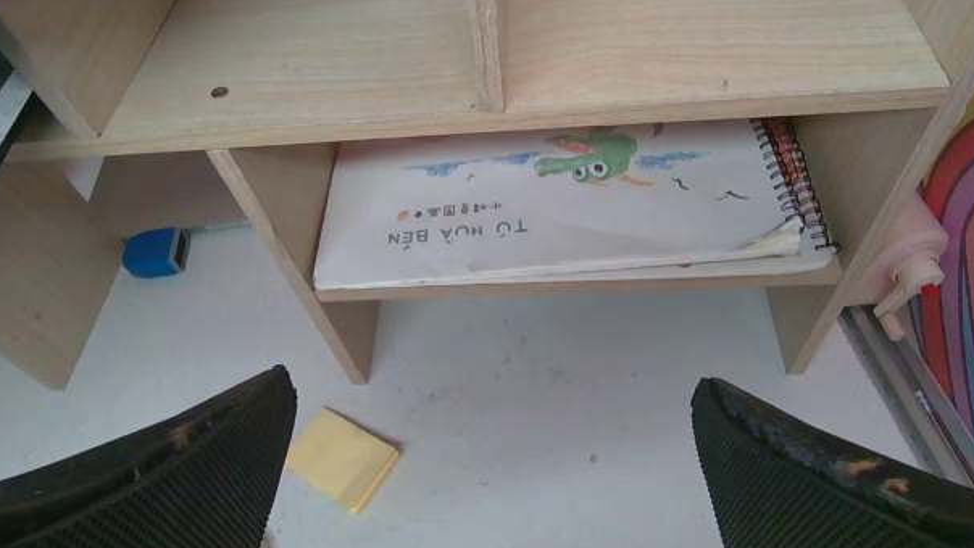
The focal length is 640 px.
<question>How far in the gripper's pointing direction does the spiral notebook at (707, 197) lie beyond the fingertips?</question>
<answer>Estimated 21.2 centimeters.</answer>
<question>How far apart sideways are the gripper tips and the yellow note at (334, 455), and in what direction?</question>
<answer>Best guess: 11.8 centimeters left.</answer>
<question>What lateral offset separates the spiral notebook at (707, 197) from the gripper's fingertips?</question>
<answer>Estimate: 12.2 centimeters right.</answer>
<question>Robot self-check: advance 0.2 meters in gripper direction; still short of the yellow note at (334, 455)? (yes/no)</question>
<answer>No</answer>
